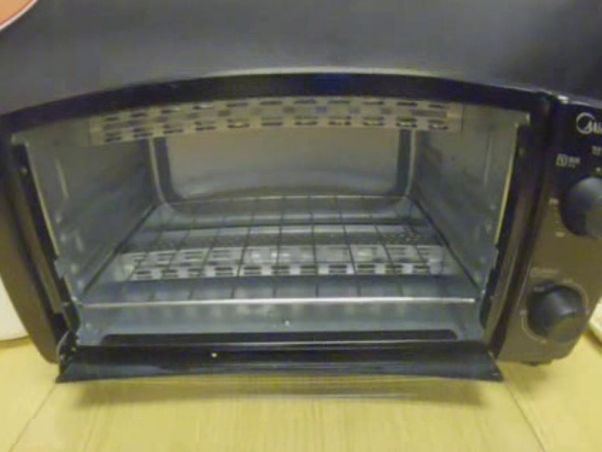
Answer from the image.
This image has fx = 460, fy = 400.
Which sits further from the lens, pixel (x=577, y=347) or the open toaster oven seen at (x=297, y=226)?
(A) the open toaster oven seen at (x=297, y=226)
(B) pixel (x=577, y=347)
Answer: A
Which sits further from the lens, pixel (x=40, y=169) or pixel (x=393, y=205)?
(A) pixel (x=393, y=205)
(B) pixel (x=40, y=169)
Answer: A
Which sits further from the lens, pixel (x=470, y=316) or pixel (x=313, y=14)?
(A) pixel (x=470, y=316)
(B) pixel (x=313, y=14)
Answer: B
